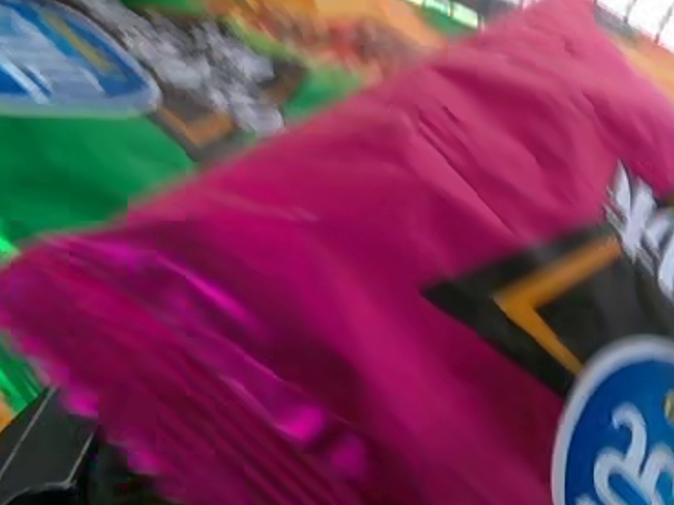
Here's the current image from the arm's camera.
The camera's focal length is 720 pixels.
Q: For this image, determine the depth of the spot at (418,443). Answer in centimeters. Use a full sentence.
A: The distance between the lens and the spot at (418,443) is 7.7 cm.
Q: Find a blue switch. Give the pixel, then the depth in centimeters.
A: The camera can't see the blue switch from here.
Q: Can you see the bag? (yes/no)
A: yes
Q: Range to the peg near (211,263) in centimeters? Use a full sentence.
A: I don't see any peg in this image.
